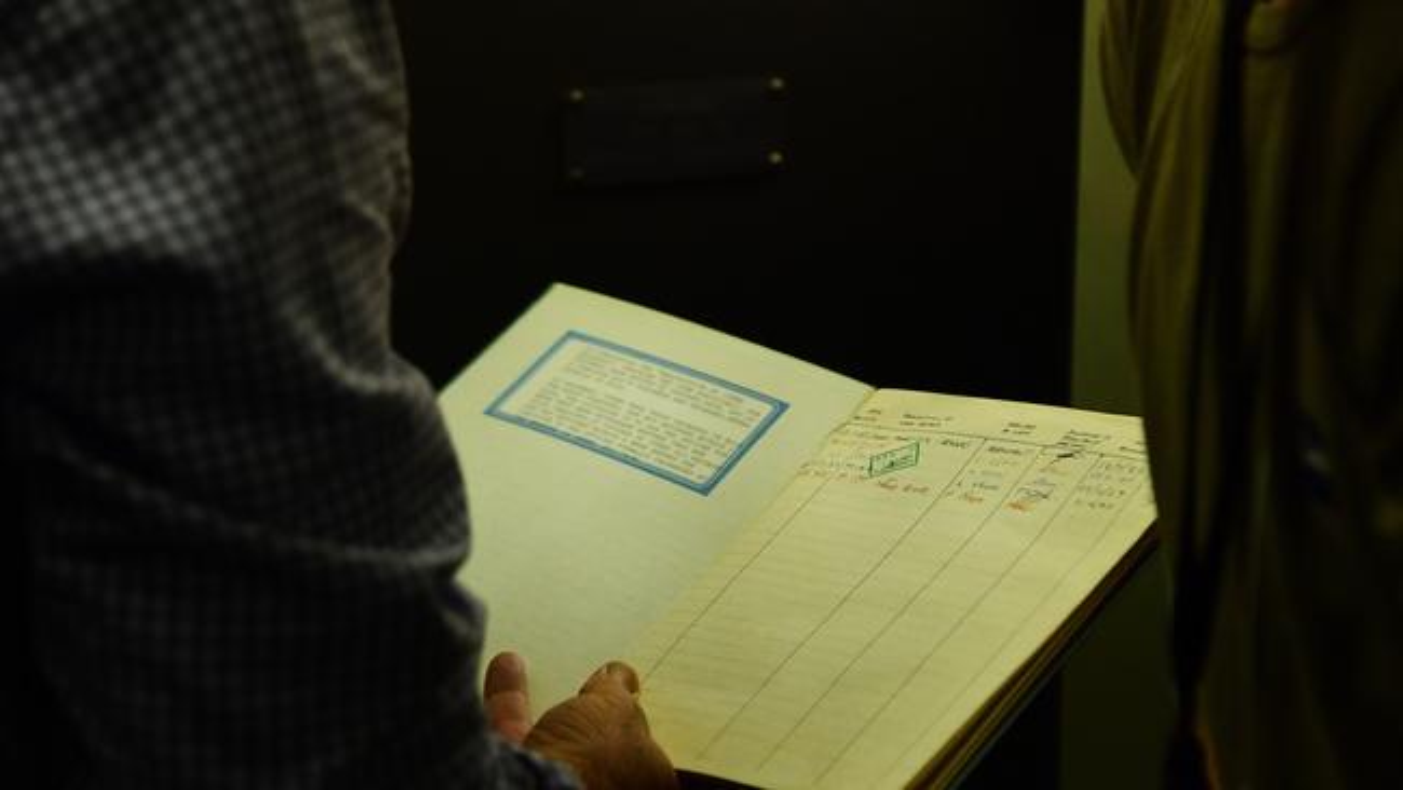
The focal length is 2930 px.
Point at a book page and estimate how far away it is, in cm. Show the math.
Location: (618, 467)
Endpoints: (484, 657), (743, 342)
Span in pixels = sqrt((743 - 484)^2 + (657 - 342)^2) = 408 px
True span ≈ 22.5 cm
Depth = focal length * true span / span in pixels = 2930 * 22.5 / 408 = 161.6 cm
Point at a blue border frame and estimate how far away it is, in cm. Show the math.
Location: (624, 456)
Endpoints: (506, 389), (763, 434)
Span in pixels = sqrt((763 - 506)^2 + (434 - 389)^2) = 261 px
True span ≈ 14.5 cm
Depth = focal length * true span / span in pixels = 2930 * 14.5 / 261 = 162.8 cm
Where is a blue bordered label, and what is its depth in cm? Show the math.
Location: (639, 411)
Endpoints: (512, 383), (760, 437)
Span in pixels = sqrt((760 - 512)^2 + (437 - 383)^2) = 254 px
True span ≈ 14.2 cm
Depth = focal length * true span / span in pixels = 2930 * 14.2 / 254 = 163.8 cm
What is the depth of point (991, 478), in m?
1.563
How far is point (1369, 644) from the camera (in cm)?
120.1
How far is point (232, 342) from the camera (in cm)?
112.3
